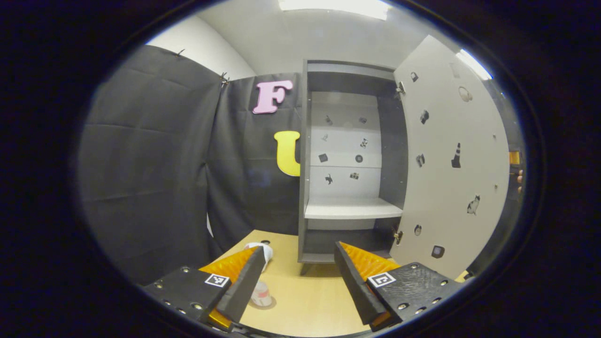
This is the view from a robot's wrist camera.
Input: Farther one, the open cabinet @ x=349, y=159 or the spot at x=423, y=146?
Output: the open cabinet @ x=349, y=159
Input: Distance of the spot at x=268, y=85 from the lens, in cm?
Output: 98.7 cm
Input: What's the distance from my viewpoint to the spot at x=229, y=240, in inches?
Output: 36.5 in
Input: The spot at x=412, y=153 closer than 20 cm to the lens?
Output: no
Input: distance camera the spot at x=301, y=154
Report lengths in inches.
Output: 17.2 in
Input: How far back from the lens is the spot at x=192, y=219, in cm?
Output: 78.3 cm
